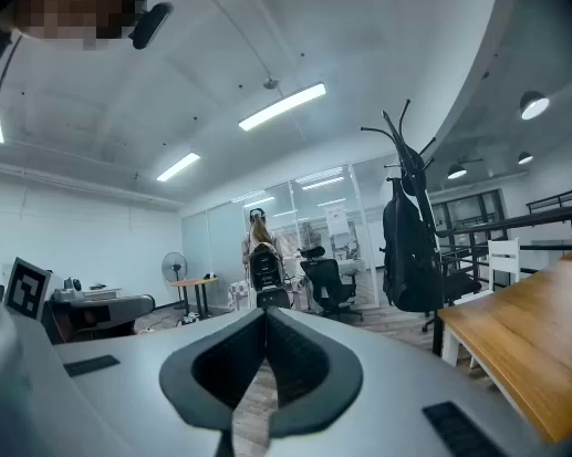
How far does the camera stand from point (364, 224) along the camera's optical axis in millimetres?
2454

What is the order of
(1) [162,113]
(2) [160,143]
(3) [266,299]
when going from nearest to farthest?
(3) [266,299], (1) [162,113], (2) [160,143]

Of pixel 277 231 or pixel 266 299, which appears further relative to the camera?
pixel 277 231

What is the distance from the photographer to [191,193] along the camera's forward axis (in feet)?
13.181

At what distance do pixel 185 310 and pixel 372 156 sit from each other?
484.5cm

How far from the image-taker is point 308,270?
210.8 centimetres

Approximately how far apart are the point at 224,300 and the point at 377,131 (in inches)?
149.95

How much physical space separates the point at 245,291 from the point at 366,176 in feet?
8.251

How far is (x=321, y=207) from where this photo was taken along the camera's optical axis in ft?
9.025

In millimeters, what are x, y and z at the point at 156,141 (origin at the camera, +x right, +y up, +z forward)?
(-2620, 1812, 2622)

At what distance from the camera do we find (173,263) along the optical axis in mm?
3704

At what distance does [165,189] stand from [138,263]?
2.116 metres

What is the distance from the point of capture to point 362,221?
2.475 meters

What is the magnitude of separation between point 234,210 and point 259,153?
1.315 m

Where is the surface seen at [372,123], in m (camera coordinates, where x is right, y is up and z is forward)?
(1.462, 1.732, 2.385)

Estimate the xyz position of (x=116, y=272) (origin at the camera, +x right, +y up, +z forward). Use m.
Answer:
(-3.612, -0.976, 2.527)

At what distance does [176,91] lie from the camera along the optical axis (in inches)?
70.91

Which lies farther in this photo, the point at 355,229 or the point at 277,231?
the point at 277,231

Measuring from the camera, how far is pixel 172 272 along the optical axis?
3622 mm

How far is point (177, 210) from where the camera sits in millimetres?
4194

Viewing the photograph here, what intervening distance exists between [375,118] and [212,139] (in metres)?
3.062

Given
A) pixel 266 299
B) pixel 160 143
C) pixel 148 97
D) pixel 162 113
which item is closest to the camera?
pixel 266 299

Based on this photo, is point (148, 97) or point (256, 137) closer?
point (148, 97)
